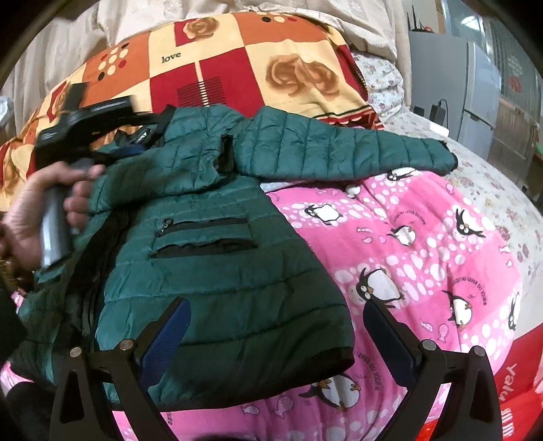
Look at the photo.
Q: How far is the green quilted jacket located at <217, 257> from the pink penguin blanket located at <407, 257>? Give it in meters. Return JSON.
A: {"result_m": 0.219}
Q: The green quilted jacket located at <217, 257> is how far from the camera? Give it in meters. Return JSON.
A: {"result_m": 0.188}
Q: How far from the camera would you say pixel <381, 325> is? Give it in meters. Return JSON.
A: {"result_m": 0.084}
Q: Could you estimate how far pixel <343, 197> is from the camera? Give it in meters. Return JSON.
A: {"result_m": 0.337}
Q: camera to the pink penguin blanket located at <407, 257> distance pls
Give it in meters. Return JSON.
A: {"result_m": 0.219}
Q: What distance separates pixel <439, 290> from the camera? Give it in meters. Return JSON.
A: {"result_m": 0.183}
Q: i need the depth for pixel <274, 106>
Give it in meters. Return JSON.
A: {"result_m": 0.422}
